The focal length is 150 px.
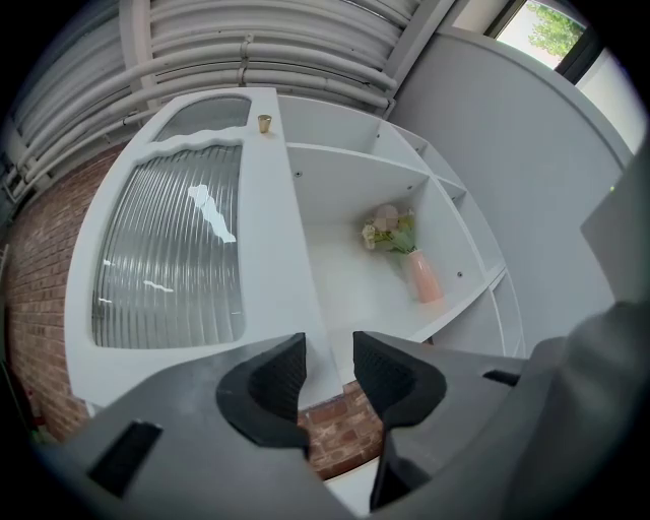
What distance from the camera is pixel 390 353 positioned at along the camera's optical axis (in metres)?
0.072

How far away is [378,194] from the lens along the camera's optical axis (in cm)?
39.0

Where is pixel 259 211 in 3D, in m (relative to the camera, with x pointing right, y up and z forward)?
(-0.064, 0.044, 0.136)

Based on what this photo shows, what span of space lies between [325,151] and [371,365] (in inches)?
11.83

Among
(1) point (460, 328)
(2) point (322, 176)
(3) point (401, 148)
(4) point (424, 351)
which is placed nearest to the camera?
(4) point (424, 351)

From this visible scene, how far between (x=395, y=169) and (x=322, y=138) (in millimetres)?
333

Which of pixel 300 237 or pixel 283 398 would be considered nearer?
pixel 283 398

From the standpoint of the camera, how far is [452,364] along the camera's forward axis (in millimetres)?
50

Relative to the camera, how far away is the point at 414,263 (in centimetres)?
36.8

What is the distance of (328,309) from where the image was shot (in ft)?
1.247

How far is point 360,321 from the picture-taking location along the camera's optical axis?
392 mm

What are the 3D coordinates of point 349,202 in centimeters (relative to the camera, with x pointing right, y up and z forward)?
(6.2, 14.9, 39.6)

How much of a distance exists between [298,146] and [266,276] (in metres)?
0.221

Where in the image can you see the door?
(174, 254)

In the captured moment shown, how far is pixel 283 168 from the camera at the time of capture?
15.8 cm

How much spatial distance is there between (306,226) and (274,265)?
332mm

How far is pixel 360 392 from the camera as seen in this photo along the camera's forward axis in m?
0.371

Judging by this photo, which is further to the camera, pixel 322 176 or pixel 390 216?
pixel 390 216
